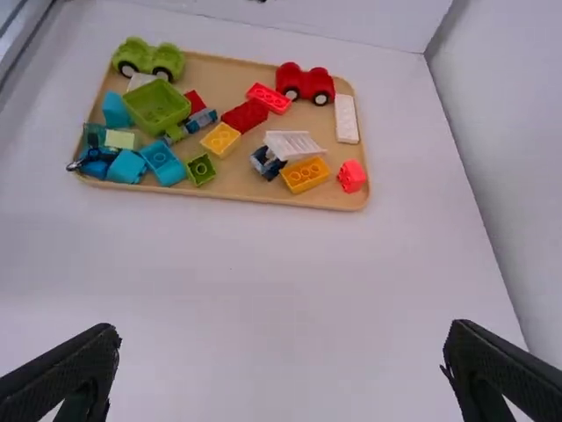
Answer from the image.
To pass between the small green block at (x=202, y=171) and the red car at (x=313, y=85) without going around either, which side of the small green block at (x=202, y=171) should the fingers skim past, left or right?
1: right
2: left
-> 1
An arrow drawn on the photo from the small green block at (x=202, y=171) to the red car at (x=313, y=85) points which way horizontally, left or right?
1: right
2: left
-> 1
